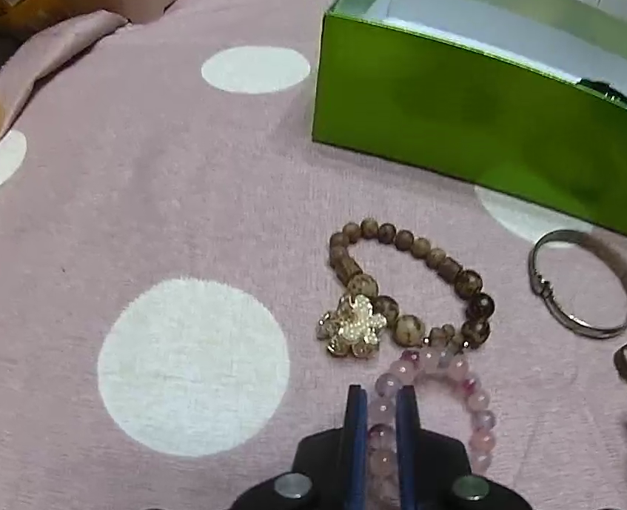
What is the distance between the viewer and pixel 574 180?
7.84 inches

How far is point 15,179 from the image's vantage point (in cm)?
20.8

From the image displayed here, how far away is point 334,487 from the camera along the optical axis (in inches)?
3.13

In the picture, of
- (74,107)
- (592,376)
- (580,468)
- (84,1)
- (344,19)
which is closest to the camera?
(580,468)

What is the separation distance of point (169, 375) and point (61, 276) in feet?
0.229

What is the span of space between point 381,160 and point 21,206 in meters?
0.189

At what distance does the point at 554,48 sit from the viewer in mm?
320

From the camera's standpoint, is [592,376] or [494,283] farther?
[494,283]

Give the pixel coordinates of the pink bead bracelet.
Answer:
(451, 398)

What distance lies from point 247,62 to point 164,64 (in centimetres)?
5.9

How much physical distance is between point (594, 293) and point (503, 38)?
253 millimetres

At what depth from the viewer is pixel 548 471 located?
13.3 cm

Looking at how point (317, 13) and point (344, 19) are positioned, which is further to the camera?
point (317, 13)

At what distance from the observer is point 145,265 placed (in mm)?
180

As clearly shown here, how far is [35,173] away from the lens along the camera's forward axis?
0.211 meters

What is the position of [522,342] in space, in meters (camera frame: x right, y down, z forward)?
(0.084, 0.035, 0.167)

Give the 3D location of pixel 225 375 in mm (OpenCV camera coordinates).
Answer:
(-31, 41, 153)

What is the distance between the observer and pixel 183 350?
0.517ft
